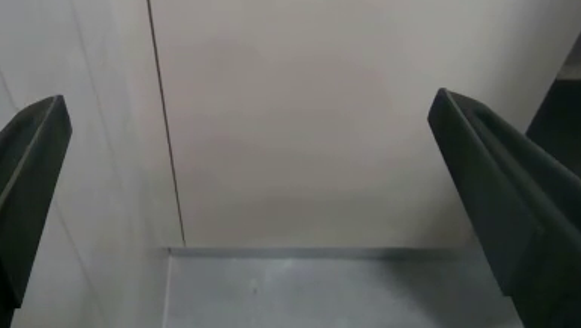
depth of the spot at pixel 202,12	0.440 meters
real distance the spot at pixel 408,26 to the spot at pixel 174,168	0.304 meters
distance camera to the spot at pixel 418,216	0.689 meters
